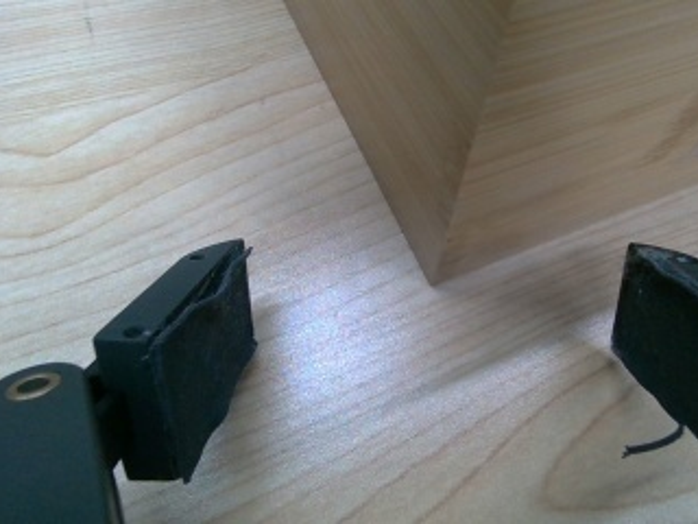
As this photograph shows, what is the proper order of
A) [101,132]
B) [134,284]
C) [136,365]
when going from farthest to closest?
[101,132], [134,284], [136,365]

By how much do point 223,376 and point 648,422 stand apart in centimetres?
8.3

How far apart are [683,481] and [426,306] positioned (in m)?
0.060

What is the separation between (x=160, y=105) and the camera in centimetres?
13.6

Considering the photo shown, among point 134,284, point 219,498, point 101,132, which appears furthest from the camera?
point 101,132

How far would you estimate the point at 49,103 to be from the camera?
137 millimetres

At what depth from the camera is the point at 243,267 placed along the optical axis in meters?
0.088

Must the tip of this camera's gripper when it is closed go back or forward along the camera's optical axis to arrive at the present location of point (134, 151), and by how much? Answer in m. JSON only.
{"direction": "forward", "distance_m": 0.018}

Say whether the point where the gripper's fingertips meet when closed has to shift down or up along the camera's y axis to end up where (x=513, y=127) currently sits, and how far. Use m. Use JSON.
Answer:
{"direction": "up", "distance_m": 0.021}

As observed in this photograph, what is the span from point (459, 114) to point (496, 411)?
60 mm

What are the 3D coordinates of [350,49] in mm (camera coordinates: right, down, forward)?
(0, -47, 104)

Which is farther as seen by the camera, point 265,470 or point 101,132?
point 101,132

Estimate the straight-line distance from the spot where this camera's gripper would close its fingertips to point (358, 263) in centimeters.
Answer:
1.6

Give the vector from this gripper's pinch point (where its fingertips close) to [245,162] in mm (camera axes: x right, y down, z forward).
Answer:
(-45, -28, 15)

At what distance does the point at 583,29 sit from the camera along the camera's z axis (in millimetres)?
54

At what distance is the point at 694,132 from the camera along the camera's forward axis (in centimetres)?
8.9

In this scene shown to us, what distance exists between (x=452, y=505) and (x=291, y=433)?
0.034 m

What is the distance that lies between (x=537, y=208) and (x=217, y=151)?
0.082 meters

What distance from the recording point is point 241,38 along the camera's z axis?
14.8 cm

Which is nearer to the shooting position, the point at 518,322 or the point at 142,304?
the point at 142,304

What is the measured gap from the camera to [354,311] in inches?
4.15

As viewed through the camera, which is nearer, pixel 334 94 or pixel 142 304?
pixel 142 304

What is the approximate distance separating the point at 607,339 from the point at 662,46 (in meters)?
0.062

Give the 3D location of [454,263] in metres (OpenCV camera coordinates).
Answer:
(0.023, 0.000, 0.101)

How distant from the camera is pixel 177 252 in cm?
11.4

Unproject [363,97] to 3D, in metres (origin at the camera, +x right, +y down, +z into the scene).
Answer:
(0.003, -0.037, 0.108)

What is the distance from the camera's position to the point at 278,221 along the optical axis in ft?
0.384
